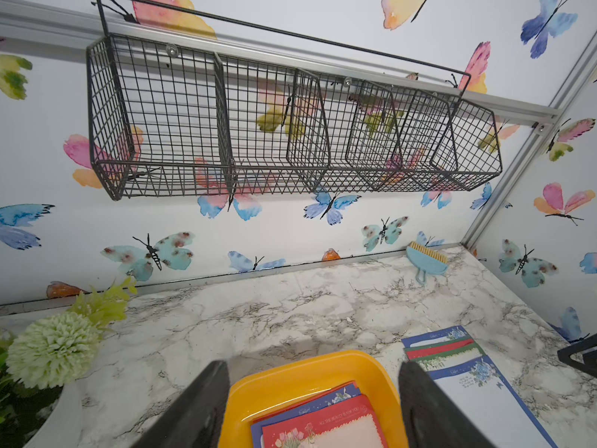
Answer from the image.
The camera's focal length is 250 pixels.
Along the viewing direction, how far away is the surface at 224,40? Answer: 324 mm
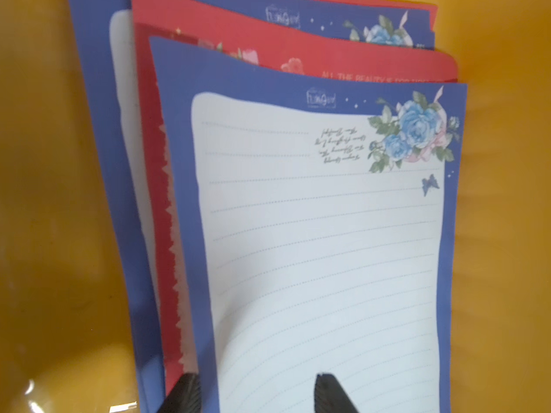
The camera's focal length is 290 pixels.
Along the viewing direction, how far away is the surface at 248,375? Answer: 124 mm
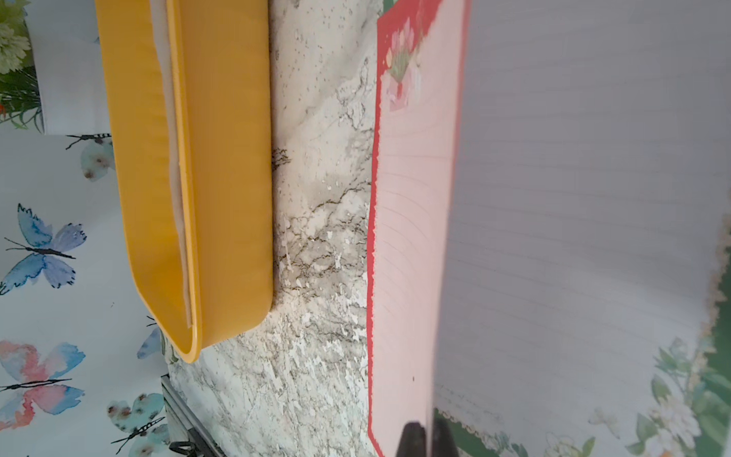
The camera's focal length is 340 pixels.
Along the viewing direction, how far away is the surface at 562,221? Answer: 129 mm
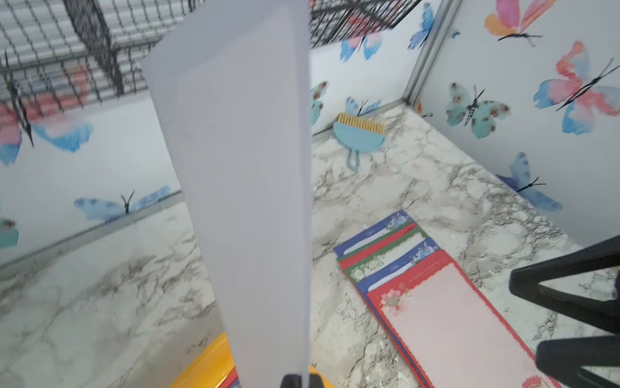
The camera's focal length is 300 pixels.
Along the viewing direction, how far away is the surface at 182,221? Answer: 475 mm
